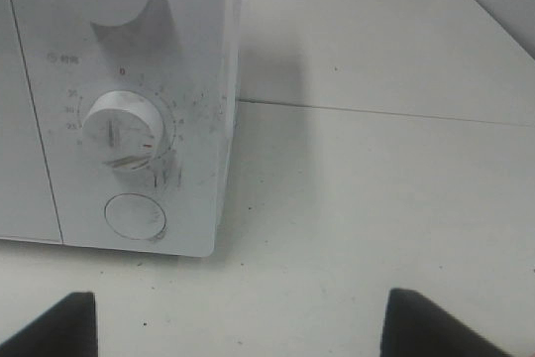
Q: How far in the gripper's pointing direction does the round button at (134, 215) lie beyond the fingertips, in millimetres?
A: 166 millimetres
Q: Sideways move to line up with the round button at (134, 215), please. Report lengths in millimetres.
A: Left by 59 millimetres
